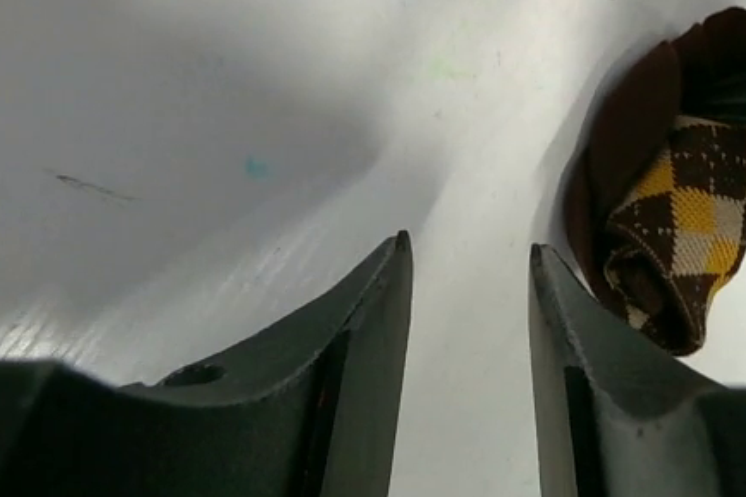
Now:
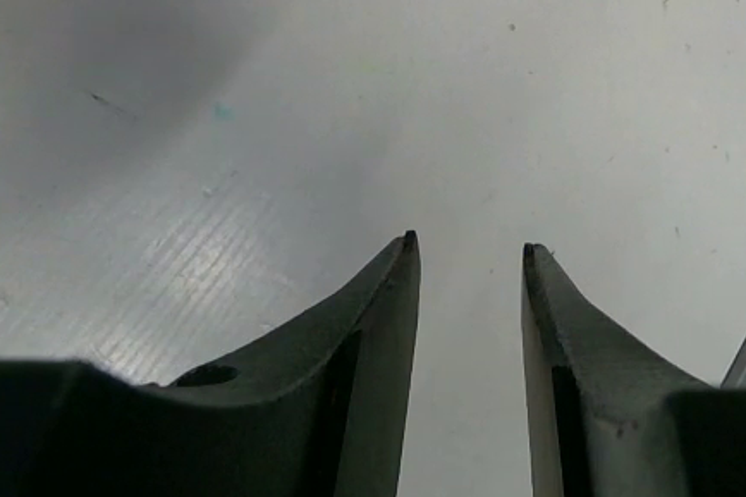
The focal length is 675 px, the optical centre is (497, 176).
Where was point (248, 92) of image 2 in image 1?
[290, 132]
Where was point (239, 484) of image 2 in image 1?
on the gripper
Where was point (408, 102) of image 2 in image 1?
[492, 113]
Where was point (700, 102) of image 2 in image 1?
out of view
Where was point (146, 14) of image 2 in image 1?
[131, 34]
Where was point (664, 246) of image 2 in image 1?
hidden
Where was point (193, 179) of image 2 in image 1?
[221, 271]
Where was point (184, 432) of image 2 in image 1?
on the gripper
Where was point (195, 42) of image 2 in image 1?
[210, 68]
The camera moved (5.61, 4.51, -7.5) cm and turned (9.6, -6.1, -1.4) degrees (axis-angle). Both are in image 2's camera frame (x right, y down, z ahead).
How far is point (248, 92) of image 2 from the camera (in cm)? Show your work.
In image 1: (290, 132)
Lens distortion: small
Without the rotation = (290, 132) rotated by (-9.6, 6.1, 1.4) degrees = (366, 241)
Disparity in y = 241 - 92 = 149 px
Pixels from centre = 241 - 176 = 65 px
Depth = (focal length × move down - pixels from centre × move ahead) / disparity = (675 × 4.51 - 65 × (-7.5)) / 149 = (3044.25 - (-487.5)) / 149 = 3531.75 / 149 = 23.7 cm
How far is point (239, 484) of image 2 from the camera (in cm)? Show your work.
In image 1: it moves with the camera, so can't triangulate
Depth ≈ 5.3 cm
